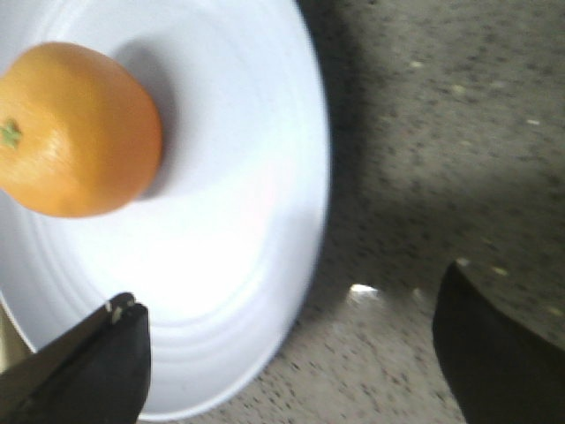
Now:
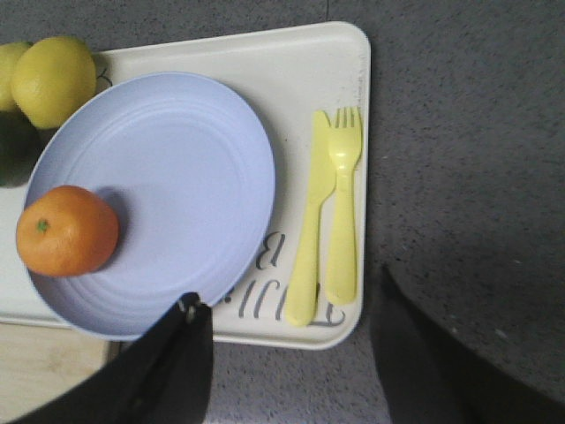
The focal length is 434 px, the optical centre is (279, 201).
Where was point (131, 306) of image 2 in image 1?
out of view
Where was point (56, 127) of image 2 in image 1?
out of view
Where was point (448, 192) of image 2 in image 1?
out of view
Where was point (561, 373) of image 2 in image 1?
out of view
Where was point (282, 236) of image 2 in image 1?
out of view
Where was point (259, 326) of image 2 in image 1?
out of view
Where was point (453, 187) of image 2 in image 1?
out of view
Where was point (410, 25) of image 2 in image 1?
out of view
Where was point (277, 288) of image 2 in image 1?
out of view
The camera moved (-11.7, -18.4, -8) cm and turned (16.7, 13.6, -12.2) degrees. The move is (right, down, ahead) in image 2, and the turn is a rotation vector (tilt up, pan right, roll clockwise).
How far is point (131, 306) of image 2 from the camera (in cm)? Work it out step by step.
Match in image 1: out of view, so can't triangulate
Estimated depth: about 34.1 cm
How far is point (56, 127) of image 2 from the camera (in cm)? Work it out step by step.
Match in image 1: out of view, so can't triangulate
Estimated depth: about 42.7 cm
